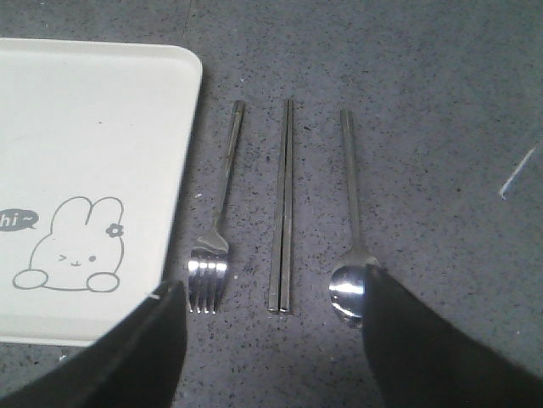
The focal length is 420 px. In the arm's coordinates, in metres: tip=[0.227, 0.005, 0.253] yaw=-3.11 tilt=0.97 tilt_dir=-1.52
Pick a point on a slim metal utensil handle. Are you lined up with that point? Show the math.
Slim metal utensil handle: pixel (238, 108)
Where the gripper would land if it went straight down: (288, 401)
Gap right in the image ~ -0.033 m
Gap up in the image ~ 0.227 m
Image right, in the arm's axes = (cos(yaw), sin(yaw)) = (cos(-3.11), sin(-3.11)) = (-1.000, -0.032)
Image up, in the arm's axes = (-sin(yaw), cos(yaw)) = (0.032, -1.000)
Move = gap right * image right + gap up * image up = -0.033 * (-1.000, -0.032) + 0.227 * (0.032, -1.000) = (0.040, -0.226) m
New position = tip + move = (0.227, 0.005) + (0.040, -0.226) = (0.267, -0.221) m
Length of the move = sqrt(0.040**2 + (-0.226)**2) = 0.230 m
Lined up (within 0.02 m)? 0.230 >= 0.02, so no
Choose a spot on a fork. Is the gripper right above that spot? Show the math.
Fork: pixel (208, 263)
Where the gripper would land if it went straight down: (288, 401)
Gap right in the image ~ -0.050 m
Gap up in the image ~ 0.084 m
Image right, in the arm's axes = (cos(yaw), sin(yaw)) = (cos(-3.11), sin(-3.11)) = (-1.000, -0.032)
Image up, in the arm's axes = (-sin(yaw), cos(yaw)) = (0.032, -1.000)
Move = gap right * image right + gap up * image up = -0.050 * (-1.000, -0.032) + 0.084 * (0.032, -1.000) = (0.053, -0.082) m
New position = tip + move = (0.227, 0.005) + (0.053, -0.082) = (0.280, -0.077) m
Length of the move = sqrt(0.053**2 + (-0.082)**2) = 0.098 m
Lined up (within 0.02 m)? 0.098 >= 0.02, so no
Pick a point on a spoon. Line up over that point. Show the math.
Spoon: pixel (345, 288)
Where the gripper would land if it went straight down: (288, 401)
Gap right in the image ~ 0.040 m
Gap up in the image ~ 0.065 m
Image right, in the arm's axes = (cos(yaw), sin(yaw)) = (cos(-3.11), sin(-3.11)) = (-1.000, -0.032)
Image up, in the arm's axes = (-sin(yaw), cos(yaw)) = (0.032, -1.000)
Move = gap right * image right + gap up * image up = 0.040 * (-1.000, -0.032) + 0.065 * (0.032, -1.000) = (-0.038, -0.066) m
New position = tip + move = (0.227, 0.005) + (-0.038, -0.066) = (0.189, -0.061) m
Length of the move = sqrt((-0.038)**2 + (-0.066)**2) = 0.076 m
Lined up to begin with (within 0.02 m)? 0.076 >= 0.02, so no
